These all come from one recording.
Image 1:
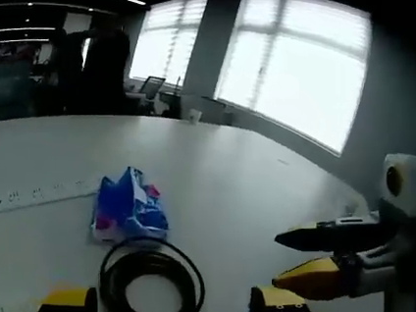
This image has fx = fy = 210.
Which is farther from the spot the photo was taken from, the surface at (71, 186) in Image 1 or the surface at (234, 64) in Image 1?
the surface at (234, 64) in Image 1

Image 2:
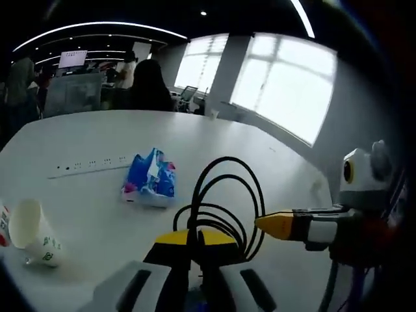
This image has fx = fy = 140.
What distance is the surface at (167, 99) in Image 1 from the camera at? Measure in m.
3.05 meters

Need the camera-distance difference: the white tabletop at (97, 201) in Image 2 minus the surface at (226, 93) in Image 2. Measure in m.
-2.56 meters

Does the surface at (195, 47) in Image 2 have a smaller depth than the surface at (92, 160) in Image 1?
no

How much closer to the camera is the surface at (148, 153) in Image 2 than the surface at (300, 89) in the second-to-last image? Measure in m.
1.84 meters

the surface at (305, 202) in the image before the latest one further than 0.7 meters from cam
no

